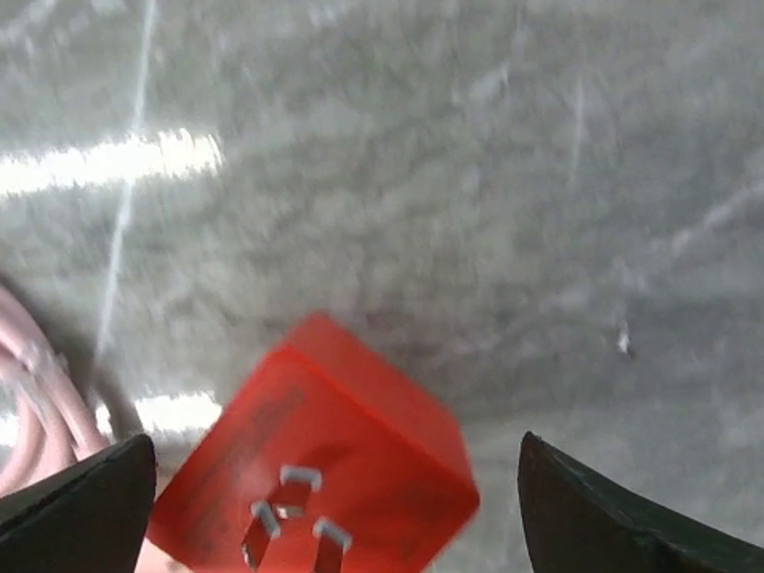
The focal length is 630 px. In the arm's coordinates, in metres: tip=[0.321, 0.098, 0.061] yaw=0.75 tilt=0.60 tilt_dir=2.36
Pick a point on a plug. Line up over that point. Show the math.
Plug: pixel (327, 488)
Spot straight below the gripper: (332, 453)
Error right in the image ~ 0.000 m
Error up in the image ~ -0.004 m
Image right, in the arm's axes = (cos(yaw), sin(yaw)) = (cos(0.75), sin(0.75)) = (0.732, 0.682)
Image up, in the arm's axes = (-sin(yaw), cos(yaw)) = (-0.682, 0.732)
Move = error right * image right + error up * image up = 0.000 * (0.732, 0.682) + (-0.004) * (-0.682, 0.732) = (0.003, -0.003) m
Target = tip + move = (0.321, 0.098) + (0.003, -0.003) = (0.324, 0.095) m
Length of the move = sqrt(0.003**2 + (-0.003)**2) = 0.004 m
Already lined up (within 0.02 m)? 0.004 < 0.02, so yes
